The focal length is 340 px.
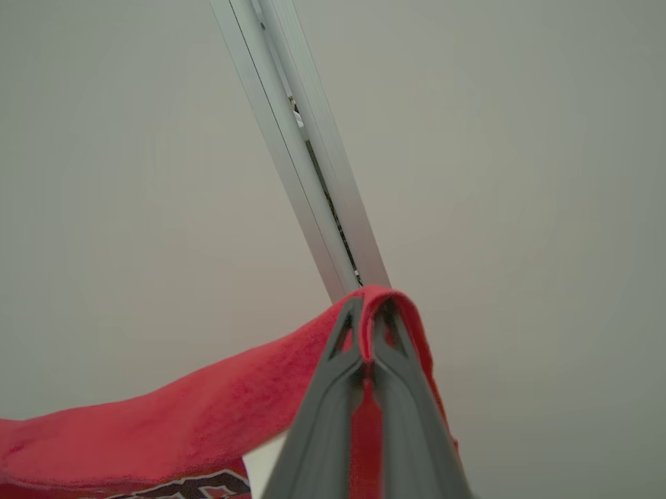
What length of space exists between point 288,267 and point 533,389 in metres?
0.30

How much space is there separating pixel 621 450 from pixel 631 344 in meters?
0.13

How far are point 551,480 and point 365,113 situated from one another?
18.52 inches

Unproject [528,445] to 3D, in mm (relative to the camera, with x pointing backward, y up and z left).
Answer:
(-373, -228, -226)

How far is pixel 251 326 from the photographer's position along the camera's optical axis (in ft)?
1.35

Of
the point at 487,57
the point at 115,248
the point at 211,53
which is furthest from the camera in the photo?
the point at 115,248

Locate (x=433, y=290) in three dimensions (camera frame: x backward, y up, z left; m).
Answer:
(-0.361, -0.045, -0.109)

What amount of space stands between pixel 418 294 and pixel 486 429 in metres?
0.18

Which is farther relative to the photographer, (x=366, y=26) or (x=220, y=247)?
(x=220, y=247)

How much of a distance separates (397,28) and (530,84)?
0.13m

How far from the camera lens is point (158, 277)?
420 mm

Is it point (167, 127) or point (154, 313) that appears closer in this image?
point (167, 127)

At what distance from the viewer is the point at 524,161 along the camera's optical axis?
310 millimetres

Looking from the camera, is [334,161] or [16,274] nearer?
[334,161]

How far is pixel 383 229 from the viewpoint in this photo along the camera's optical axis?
360 mm

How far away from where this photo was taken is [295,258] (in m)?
0.38

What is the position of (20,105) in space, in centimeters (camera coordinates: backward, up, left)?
(-39.8, 16.1, 34.9)

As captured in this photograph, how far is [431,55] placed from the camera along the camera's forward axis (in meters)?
0.31

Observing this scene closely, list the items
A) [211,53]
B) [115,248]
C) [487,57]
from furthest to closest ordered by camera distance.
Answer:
[115,248] > [211,53] > [487,57]

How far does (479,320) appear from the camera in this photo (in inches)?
14.00

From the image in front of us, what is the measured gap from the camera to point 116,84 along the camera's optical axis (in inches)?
14.62

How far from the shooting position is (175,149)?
0.38m

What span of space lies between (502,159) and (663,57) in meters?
0.16
